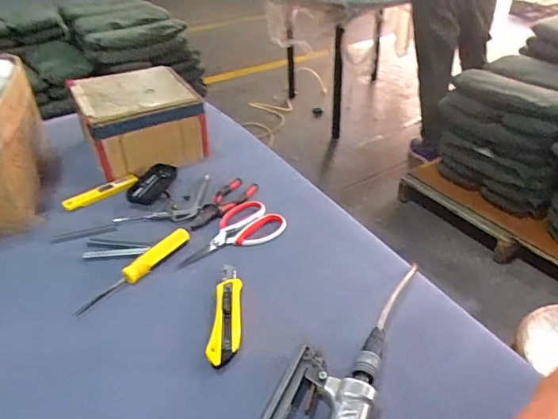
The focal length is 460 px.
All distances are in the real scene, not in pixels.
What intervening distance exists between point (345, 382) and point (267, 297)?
0.192 m

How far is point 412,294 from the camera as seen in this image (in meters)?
0.621

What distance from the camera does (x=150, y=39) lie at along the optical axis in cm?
192.6

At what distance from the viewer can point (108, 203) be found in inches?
31.82

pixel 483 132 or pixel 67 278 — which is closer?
pixel 67 278

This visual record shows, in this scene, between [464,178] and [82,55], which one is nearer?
[464,178]

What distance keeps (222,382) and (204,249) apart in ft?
0.771

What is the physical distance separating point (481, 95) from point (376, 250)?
3.616ft

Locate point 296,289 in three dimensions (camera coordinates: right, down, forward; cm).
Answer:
(2.5, 11.5, 66.7)

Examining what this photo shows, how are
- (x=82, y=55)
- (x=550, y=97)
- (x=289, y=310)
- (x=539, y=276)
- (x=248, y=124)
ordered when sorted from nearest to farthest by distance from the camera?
(x=289, y=310) → (x=550, y=97) → (x=539, y=276) → (x=82, y=55) → (x=248, y=124)

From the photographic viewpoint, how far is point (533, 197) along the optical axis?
5.446 feet

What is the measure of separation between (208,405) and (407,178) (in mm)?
1537

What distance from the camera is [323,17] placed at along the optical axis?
193.2 centimetres

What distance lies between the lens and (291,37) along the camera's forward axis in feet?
8.207

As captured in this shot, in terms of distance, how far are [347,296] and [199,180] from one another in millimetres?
366

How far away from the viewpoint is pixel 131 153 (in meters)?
0.872

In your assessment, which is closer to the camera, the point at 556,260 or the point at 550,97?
the point at 550,97

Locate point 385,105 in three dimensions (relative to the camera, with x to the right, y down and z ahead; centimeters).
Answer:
(63.1, -61.7, 273.8)

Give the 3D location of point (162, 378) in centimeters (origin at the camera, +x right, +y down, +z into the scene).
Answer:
(-13.7, 19.8, 54.4)

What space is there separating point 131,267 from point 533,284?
4.785ft

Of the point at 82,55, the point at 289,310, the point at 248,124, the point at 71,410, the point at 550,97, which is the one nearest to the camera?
the point at 71,410

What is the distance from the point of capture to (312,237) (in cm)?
74.2

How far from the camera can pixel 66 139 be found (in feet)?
3.363
